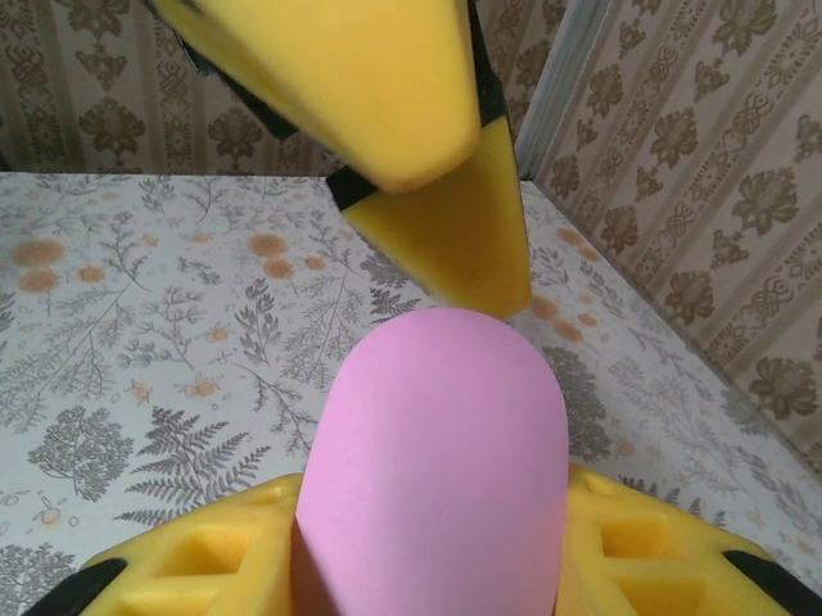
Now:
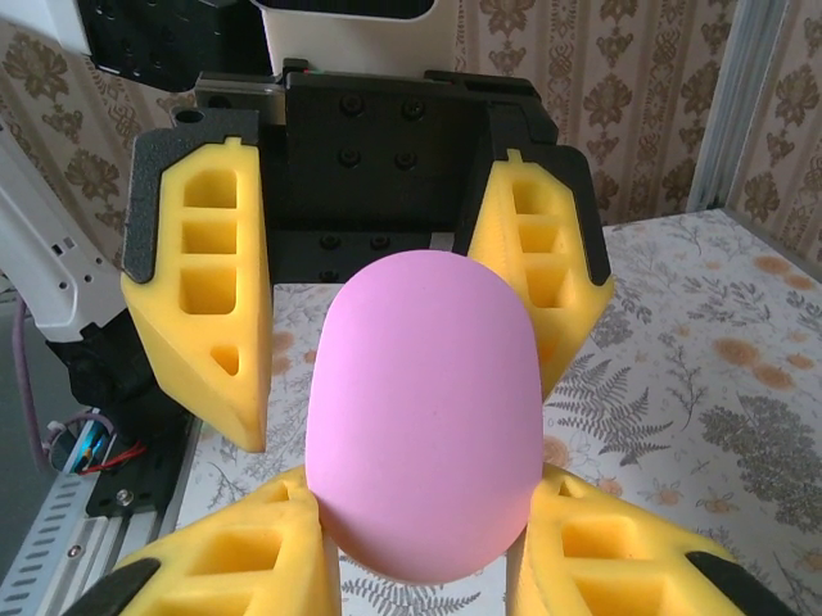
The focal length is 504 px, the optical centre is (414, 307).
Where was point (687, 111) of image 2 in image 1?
[518, 82]
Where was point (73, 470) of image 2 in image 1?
out of view
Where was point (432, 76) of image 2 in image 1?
moved
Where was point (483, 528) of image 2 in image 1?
moved
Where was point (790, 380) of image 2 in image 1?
[580, 335]
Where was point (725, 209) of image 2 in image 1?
[535, 183]
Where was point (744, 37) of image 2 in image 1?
[573, 25]
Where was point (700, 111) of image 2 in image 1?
[528, 85]
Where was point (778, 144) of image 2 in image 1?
[585, 131]
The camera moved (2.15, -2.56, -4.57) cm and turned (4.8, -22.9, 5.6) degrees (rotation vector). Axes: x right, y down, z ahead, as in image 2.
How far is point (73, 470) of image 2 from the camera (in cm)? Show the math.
Same point in image 1: out of view, so can't triangulate
Estimated depth: about 47.5 cm
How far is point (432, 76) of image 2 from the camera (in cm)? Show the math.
Same point in image 1: it moved, so can't triangulate
Estimated depth: about 14.2 cm
